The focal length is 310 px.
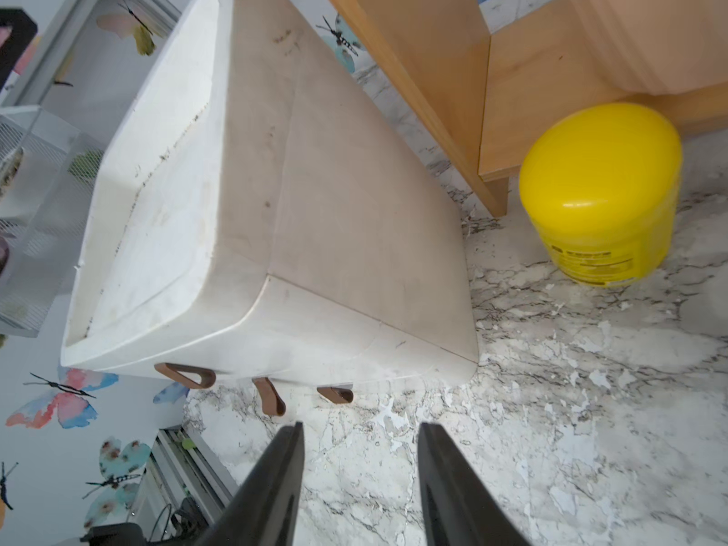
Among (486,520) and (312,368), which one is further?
(312,368)

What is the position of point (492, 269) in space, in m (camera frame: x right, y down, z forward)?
(0.125, -0.003, 0.306)

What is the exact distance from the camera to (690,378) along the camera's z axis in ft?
0.667

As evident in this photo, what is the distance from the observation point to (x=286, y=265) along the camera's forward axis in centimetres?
12.8

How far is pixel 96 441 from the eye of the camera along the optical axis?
1.874 ft

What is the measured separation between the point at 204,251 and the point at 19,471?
2.432 ft

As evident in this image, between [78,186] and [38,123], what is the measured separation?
7.9cm

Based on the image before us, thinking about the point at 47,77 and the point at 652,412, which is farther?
the point at 47,77

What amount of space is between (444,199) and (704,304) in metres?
0.203

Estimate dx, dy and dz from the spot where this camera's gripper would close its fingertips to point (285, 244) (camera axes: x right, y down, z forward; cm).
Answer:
(-3.1, -6.2, 3.5)

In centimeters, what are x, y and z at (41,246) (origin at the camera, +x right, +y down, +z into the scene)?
(-43.1, -3.2, 38.7)

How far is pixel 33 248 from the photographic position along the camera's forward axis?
380 mm

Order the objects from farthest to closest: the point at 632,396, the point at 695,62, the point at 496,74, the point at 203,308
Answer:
the point at 496,74
the point at 632,396
the point at 695,62
the point at 203,308

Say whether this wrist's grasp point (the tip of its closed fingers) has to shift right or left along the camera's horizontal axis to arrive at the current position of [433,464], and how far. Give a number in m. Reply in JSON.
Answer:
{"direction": "right", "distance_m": 0.022}

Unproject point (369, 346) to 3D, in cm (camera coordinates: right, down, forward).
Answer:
(0.3, 3.9, 17.8)

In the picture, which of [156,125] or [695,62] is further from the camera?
[156,125]

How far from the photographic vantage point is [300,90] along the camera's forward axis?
0.164m

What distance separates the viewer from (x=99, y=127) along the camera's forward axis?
536mm

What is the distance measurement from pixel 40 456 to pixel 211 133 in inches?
29.03

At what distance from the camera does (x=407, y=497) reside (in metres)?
0.286

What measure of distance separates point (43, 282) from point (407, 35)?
1.720 ft

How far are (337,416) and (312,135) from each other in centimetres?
30.3

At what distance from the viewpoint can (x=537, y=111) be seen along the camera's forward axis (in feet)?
0.811

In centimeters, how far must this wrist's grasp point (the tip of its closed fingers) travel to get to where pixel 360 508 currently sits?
27.5

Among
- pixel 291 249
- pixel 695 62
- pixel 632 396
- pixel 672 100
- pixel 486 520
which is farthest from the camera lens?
pixel 632 396

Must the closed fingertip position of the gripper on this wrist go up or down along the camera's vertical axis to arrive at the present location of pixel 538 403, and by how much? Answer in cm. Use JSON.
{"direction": "down", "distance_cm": 4.6}

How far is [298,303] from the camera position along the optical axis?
0.133 metres
